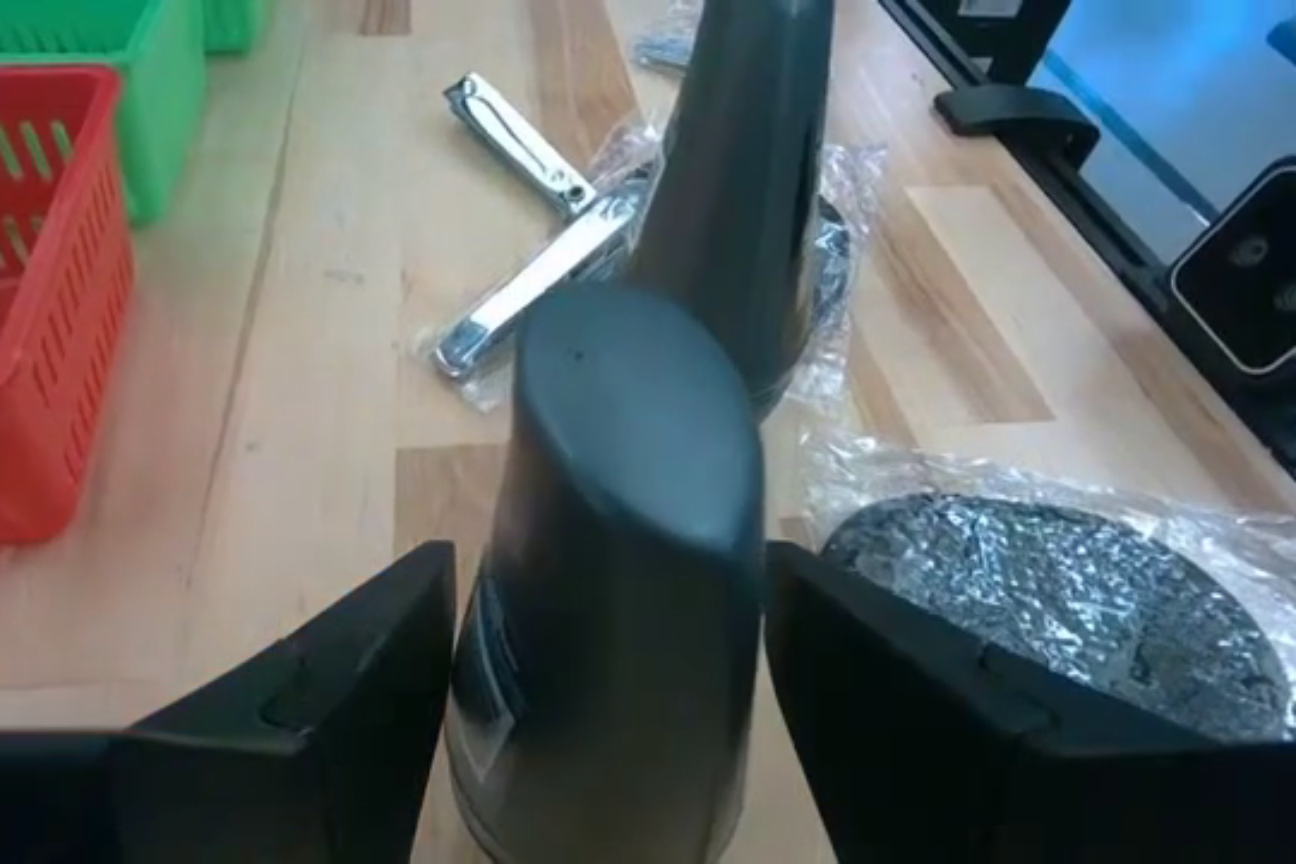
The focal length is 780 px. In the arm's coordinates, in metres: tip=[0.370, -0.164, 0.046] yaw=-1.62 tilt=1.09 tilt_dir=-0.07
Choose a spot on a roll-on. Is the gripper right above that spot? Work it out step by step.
Roll-on: at (622, 577)
Spot straight below the gripper: (621, 574)
Offset right in the image ≈ -0.006 m
Offset up in the image ≈ -0.024 m
Image right, in the arm's axes = (cos(yaw), sin(yaw)) = (cos(-1.62), sin(-1.62)) = (-0.049, -0.999)
Image up, in the arm's axes = (-sin(yaw), cos(yaw)) = (0.999, -0.049)
Move = offset right × image right + offset up × image up = -0.006 × (-0.049, -0.999) + (-0.024) × (0.999, -0.049) = (-0.024, 0.007) m
New position = tip + move = (0.370, -0.164) + (-0.024, 0.007) = (0.346, -0.157) m
Length of the move = √((-0.024)² + 0.007²) = 0.025 m
Lined up (within 0.02 m)? 0.025 ≥ 0.02, so no
